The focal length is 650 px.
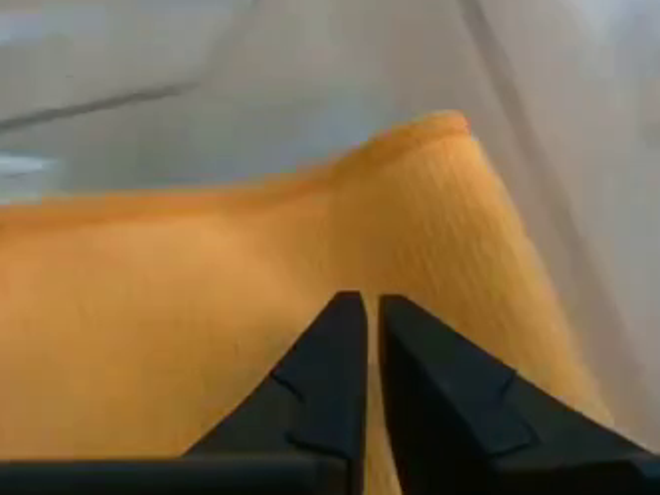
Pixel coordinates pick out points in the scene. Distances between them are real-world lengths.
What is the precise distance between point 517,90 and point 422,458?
15.2 centimetres

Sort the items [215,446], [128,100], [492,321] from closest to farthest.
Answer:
[215,446] → [492,321] → [128,100]

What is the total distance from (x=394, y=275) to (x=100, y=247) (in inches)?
2.79

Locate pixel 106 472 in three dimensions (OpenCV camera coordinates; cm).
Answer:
(-1.2, 1.2, 3.6)

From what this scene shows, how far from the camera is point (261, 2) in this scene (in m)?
0.204

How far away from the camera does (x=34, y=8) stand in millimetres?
198

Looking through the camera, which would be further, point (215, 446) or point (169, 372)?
point (169, 372)

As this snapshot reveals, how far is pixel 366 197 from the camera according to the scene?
0.160 m

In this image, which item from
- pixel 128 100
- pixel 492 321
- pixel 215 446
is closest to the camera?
pixel 215 446

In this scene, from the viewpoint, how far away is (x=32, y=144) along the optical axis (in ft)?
0.615

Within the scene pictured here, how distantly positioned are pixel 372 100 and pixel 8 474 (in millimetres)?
176

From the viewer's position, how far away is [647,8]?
0.215 meters

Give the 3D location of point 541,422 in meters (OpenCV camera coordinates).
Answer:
(0.021, 0.017, 0.065)

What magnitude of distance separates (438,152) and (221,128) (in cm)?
7.0

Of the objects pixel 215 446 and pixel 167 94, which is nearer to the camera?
pixel 215 446

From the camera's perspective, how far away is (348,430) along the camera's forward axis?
0.212ft

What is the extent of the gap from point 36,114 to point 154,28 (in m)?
0.044

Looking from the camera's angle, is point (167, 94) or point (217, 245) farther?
point (167, 94)

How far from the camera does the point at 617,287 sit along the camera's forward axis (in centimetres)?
19.0

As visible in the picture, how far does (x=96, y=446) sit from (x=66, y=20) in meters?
0.131

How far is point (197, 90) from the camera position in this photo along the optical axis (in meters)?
0.195

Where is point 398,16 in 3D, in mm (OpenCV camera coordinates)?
(22, -75, 207)

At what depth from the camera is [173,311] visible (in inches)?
6.01
